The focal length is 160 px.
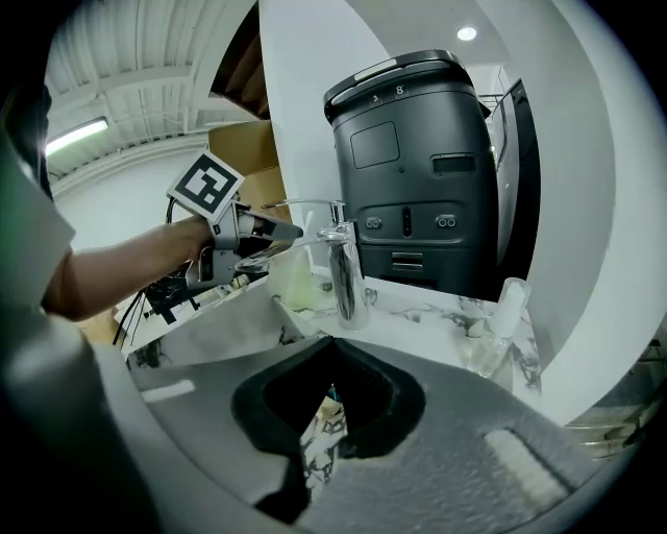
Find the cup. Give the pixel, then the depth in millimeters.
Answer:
(292, 276), 277 millimeters

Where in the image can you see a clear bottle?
(498,317)

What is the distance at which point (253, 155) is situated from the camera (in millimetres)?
609

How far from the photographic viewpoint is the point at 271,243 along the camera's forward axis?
0.802 ft

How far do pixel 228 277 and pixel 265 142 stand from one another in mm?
755

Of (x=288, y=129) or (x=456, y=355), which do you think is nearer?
(x=456, y=355)

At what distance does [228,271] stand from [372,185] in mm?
464

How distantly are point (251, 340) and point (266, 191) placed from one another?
2.332 ft

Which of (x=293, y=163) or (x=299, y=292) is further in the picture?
(x=293, y=163)

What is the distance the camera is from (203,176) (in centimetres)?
12.4

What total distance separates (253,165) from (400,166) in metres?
0.665

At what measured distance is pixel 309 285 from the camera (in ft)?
0.904

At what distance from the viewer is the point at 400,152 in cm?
37.0

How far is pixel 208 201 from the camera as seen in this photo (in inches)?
5.17

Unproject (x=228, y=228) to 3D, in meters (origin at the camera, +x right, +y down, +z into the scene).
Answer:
(-0.117, -0.040, 0.155)

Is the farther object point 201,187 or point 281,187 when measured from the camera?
point 281,187

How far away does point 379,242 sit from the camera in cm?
52.5

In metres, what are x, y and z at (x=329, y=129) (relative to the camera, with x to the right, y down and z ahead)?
(-0.018, -0.710, 0.681)

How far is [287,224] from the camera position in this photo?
22.7 centimetres
